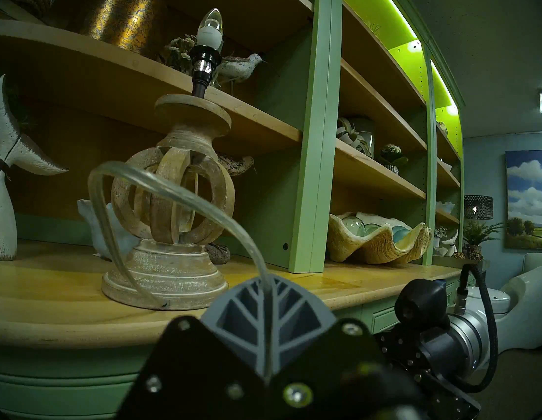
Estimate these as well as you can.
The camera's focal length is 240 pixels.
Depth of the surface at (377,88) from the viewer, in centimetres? It's about 111.8 cm away.
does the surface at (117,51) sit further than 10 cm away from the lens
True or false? True.
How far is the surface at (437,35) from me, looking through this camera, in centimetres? The depth is 141.8 cm.
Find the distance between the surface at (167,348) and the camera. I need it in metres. Maybe 0.067 m.
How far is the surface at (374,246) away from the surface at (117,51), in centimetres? Somewhere around 82.1 cm.
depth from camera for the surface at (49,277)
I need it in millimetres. That's 224 mm.
